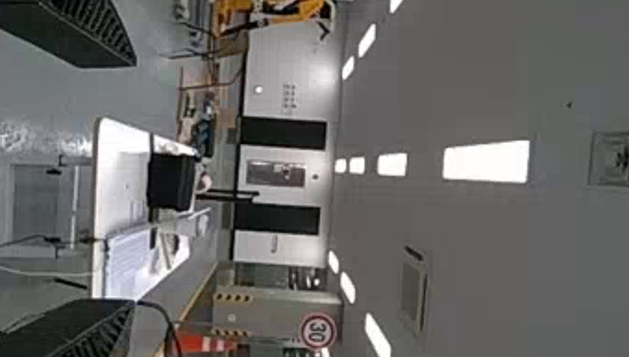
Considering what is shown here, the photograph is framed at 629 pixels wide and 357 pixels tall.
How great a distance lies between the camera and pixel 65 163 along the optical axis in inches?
45.07

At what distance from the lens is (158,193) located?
1388 millimetres

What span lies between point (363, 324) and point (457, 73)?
3.953m

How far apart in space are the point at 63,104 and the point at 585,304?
287.7cm

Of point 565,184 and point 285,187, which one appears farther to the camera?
point 285,187

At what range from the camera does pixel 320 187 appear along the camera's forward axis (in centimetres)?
869.2

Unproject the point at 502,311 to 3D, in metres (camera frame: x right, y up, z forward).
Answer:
(1.221, -0.875, 2.698)

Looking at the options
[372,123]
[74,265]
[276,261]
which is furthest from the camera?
[276,261]

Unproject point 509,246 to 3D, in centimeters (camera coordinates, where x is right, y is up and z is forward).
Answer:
(125.5, -44.6, 268.0)

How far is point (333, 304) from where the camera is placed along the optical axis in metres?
7.190

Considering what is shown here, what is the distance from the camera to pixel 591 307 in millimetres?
2004

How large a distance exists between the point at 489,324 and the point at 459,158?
133.8 centimetres

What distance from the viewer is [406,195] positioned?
4662 mm

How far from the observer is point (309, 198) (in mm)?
8648

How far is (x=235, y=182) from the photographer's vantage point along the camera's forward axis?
8403 millimetres

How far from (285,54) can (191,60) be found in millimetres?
4287

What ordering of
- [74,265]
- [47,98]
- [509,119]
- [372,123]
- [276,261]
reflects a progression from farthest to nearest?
[276,261]
[372,123]
[509,119]
[74,265]
[47,98]

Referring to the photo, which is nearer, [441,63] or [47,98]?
[47,98]

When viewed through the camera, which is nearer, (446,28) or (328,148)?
(446,28)

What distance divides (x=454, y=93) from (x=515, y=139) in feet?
3.545

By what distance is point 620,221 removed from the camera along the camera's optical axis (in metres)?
1.885

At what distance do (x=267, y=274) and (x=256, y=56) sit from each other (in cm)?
470.0

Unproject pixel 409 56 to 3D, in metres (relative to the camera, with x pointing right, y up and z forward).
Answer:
(1.124, 1.461, 4.896)
